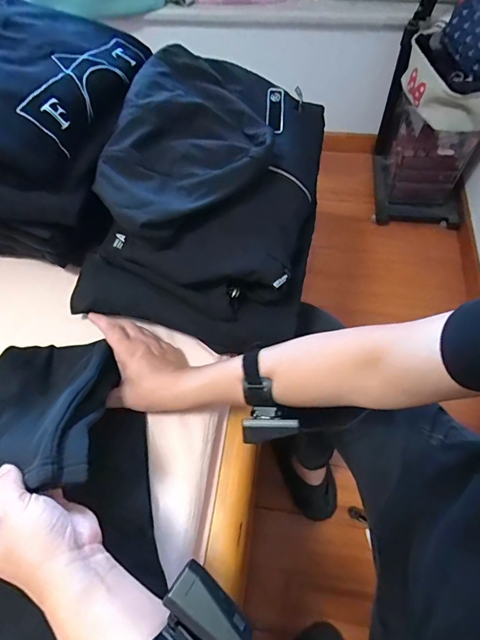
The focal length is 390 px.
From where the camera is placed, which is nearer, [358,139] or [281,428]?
[281,428]

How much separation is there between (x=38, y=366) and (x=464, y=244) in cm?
139.3

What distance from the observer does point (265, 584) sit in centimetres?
88.7

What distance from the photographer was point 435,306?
120.1 centimetres

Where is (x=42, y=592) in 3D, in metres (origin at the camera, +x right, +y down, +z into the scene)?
(-0.150, 0.207, 0.292)

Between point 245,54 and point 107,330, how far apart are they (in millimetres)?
1371

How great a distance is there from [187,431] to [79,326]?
0.243 m

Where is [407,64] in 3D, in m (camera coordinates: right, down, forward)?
(0.502, -0.764, 1.154)

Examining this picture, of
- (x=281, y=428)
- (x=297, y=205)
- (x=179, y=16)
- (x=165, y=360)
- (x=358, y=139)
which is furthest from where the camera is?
(x=358, y=139)

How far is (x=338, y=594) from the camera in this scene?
85.1 centimetres

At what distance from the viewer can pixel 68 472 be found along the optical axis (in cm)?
35.2

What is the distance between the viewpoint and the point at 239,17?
126.6 cm

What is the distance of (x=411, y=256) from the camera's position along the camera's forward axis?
51.50 inches

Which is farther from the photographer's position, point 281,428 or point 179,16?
point 179,16

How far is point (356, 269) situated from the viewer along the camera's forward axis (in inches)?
52.03

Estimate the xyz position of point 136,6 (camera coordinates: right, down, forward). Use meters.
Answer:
(-0.336, -1.019, 1.251)

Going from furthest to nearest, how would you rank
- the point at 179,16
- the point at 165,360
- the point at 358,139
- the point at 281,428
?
the point at 358,139
the point at 179,16
the point at 165,360
the point at 281,428

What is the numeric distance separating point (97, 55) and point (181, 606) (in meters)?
0.679

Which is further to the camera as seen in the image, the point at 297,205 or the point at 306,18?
the point at 306,18

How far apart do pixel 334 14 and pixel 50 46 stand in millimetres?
1103

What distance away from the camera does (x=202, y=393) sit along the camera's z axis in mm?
465

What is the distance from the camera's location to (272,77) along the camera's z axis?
157.4cm

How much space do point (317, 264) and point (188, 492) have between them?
3.330 feet
